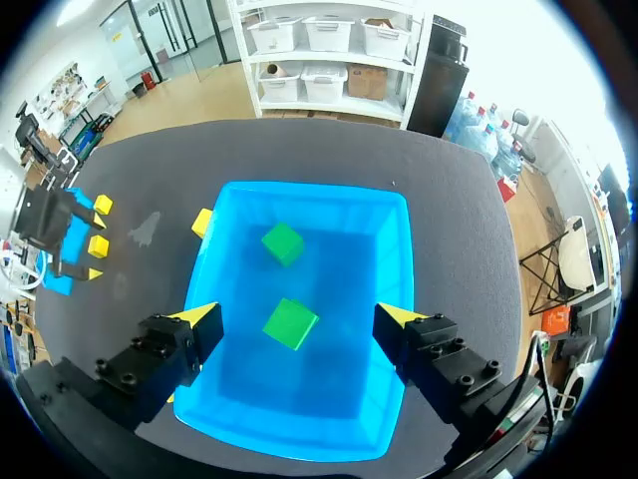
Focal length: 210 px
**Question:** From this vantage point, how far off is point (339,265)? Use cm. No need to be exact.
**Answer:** About 21 cm

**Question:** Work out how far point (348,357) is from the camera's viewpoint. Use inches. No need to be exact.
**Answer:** About 7 in

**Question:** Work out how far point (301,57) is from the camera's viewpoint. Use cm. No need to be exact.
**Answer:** About 94 cm

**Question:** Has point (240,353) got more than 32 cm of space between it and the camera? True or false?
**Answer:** False

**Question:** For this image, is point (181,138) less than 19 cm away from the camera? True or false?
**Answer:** False

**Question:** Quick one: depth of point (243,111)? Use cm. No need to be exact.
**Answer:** About 159 cm

